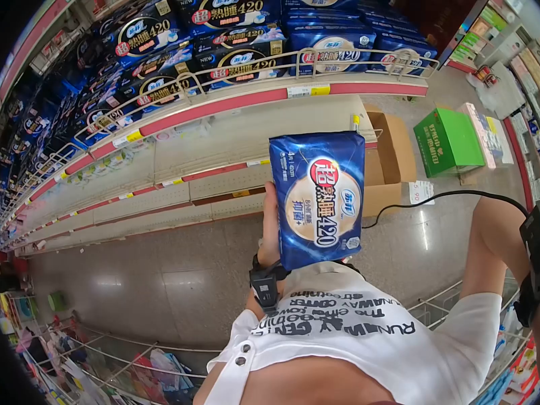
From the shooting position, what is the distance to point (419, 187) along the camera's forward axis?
4.576 feet

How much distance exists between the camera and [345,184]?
192 mm

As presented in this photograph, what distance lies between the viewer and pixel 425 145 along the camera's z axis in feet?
4.438

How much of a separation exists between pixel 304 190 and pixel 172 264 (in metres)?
1.513

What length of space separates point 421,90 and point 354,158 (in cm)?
34.9

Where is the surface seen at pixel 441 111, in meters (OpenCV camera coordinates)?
(1.338, -0.730, 1.090)

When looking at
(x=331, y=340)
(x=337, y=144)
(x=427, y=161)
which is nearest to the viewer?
(x=337, y=144)

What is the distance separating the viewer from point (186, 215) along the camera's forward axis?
1247 mm

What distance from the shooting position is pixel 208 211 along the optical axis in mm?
1263

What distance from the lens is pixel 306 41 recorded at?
23.8 centimetres

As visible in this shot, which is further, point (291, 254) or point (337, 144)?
point (291, 254)

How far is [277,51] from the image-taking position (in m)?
0.252

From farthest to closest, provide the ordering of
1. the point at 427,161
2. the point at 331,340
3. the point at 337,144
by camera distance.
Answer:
the point at 427,161 > the point at 331,340 > the point at 337,144

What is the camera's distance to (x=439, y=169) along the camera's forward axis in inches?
49.72

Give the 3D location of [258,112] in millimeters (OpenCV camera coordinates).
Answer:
(-41, -300, 644)

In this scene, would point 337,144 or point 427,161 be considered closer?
point 337,144

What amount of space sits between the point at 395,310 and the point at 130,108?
1.808ft

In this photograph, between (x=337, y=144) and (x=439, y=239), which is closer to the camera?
(x=337, y=144)

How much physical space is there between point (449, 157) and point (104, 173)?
2.122m

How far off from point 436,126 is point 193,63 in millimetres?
1757

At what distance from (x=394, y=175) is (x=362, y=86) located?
1.138 metres

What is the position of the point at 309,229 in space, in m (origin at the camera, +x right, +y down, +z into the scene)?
(0.041, 0.028, 0.211)

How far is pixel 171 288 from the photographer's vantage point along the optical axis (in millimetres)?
1362
